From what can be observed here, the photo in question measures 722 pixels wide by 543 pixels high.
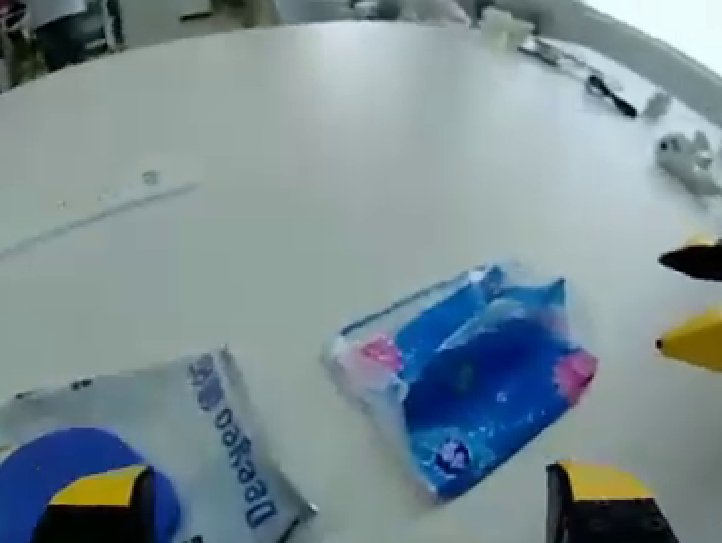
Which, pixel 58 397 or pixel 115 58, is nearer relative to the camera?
pixel 58 397

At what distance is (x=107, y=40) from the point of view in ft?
6.551

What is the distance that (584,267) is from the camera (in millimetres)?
306

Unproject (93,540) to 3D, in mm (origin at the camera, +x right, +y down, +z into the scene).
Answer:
(-57, 57, 62)

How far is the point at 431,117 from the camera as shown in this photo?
47.3 centimetres

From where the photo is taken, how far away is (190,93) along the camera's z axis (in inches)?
18.88

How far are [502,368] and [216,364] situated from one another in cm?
15.1

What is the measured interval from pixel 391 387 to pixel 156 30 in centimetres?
291.5

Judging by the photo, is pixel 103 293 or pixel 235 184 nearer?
pixel 103 293

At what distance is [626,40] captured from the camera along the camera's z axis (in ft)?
4.942

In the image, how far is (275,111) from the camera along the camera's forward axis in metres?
0.445

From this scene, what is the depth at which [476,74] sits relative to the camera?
65.6 cm

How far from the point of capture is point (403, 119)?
1.508ft

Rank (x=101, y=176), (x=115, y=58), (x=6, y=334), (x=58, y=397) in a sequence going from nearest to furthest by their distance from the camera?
1. (x=58, y=397)
2. (x=6, y=334)
3. (x=101, y=176)
4. (x=115, y=58)

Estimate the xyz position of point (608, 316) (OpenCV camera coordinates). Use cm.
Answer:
(18.3, 3.1, 26.9)

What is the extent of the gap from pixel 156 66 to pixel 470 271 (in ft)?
2.019

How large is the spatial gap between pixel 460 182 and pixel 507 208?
0.050m

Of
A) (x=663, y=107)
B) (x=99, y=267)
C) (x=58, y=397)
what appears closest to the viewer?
(x=58, y=397)

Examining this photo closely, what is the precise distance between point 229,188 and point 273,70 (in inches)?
12.89

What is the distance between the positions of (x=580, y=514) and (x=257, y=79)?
1.914ft

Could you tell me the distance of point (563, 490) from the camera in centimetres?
8.9

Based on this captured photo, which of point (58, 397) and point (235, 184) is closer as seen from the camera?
point (58, 397)

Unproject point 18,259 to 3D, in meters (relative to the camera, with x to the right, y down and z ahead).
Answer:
(-0.266, -0.014, 0.248)
